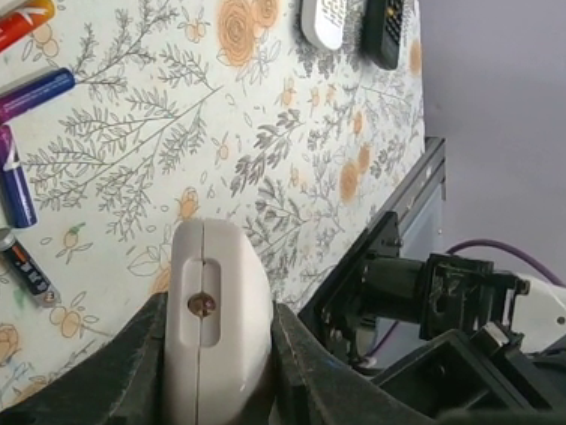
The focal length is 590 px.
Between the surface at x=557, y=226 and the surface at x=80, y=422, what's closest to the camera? the surface at x=80, y=422
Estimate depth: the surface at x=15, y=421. 6.9cm
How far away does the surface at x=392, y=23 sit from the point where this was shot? 54.8cm
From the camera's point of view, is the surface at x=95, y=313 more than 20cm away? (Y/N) Y
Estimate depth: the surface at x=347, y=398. 8.4cm
